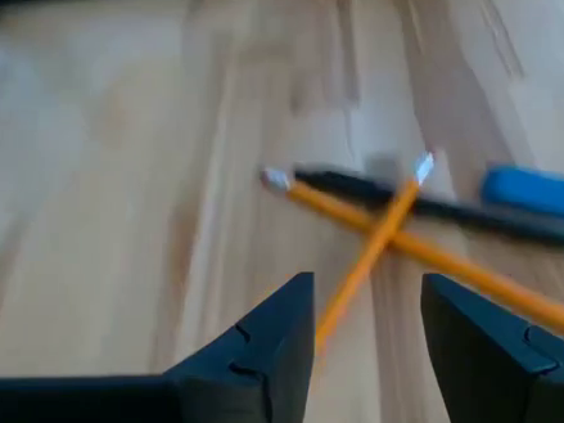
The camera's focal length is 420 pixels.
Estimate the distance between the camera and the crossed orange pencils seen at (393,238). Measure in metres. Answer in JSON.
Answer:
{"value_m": 0.190}
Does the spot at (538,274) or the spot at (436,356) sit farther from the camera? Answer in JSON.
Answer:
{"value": "spot at (538,274)"}
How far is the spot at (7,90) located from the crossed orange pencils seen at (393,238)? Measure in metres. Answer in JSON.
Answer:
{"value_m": 0.308}
